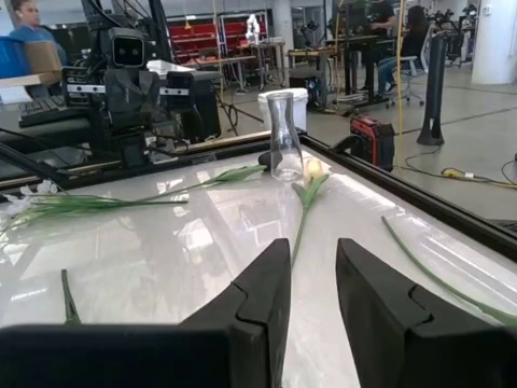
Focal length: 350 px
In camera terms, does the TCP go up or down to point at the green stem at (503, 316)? down
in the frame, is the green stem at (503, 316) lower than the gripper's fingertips yes
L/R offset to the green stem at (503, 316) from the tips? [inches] 6.5 inches right
